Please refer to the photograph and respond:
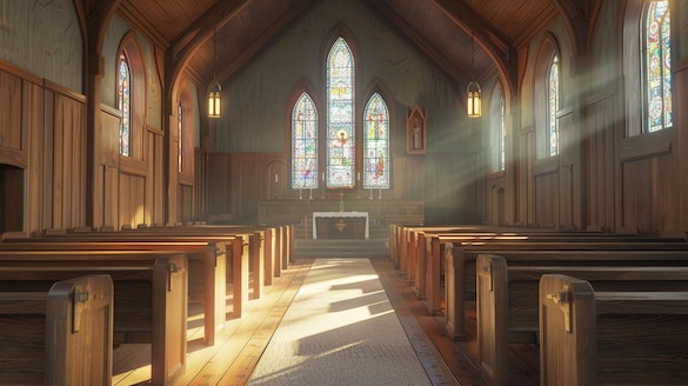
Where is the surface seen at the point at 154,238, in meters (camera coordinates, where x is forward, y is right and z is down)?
(6.34, -1.94, 0.46)

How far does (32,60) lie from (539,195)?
874cm

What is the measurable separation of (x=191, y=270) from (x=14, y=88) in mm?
4283

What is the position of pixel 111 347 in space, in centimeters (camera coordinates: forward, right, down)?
(258, -97, 64)

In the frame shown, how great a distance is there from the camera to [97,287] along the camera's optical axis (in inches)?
91.4

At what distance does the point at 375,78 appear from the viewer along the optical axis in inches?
648

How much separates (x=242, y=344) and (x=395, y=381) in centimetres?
141

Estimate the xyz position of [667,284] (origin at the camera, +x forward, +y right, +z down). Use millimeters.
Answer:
(2998, 1558, 439)

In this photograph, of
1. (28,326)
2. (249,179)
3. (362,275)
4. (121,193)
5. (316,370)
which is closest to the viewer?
(28,326)

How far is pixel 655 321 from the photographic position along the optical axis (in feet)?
6.62

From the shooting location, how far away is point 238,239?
5.81m

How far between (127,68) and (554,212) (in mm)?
8064

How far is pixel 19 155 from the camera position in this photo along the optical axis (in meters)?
7.50

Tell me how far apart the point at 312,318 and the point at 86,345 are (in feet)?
10.9

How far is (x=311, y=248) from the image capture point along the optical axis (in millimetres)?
12771

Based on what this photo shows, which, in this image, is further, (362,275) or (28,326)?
(362,275)

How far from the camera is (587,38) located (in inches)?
375

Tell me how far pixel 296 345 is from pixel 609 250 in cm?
250

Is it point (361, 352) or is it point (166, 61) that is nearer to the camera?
point (361, 352)

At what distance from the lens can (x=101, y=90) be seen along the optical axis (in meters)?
9.88

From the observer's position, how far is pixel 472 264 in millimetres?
4564

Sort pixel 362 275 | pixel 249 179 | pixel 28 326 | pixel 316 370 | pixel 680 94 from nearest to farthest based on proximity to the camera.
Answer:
pixel 28 326, pixel 316 370, pixel 680 94, pixel 362 275, pixel 249 179

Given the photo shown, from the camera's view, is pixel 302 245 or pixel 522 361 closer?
pixel 522 361
